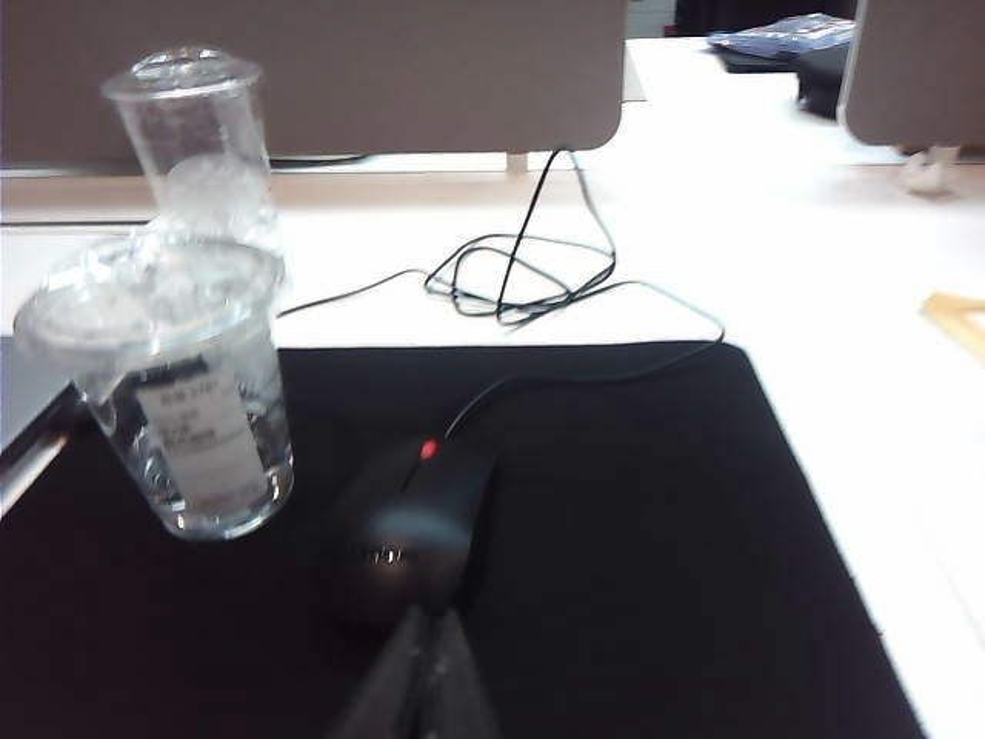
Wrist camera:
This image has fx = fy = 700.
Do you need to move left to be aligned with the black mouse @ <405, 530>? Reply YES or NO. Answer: YES
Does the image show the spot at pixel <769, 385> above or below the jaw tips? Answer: above
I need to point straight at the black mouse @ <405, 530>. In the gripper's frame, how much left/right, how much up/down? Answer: left by 0.030 meters and down by 0.107 meters
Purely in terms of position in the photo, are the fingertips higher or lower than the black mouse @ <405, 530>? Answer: lower
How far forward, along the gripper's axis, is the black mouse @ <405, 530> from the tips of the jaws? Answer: 0.128 meters
